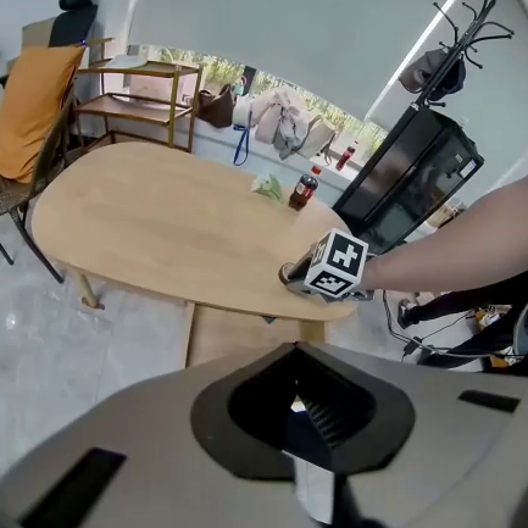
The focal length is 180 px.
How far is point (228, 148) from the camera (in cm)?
109.3
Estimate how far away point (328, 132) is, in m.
1.051
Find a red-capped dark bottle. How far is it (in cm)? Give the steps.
Position in the image: (305, 188)
Edge pixels: (292, 208), (319, 167)
Span in pixels = sqrt((319 - 292)**2 + (208 - 167)**2) = 49 px
Real span ~ 16.0 cm
Depth = focal length * real span / span in pixels = 180 * 16.0 / 49 = 58.8 cm
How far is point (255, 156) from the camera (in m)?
1.151
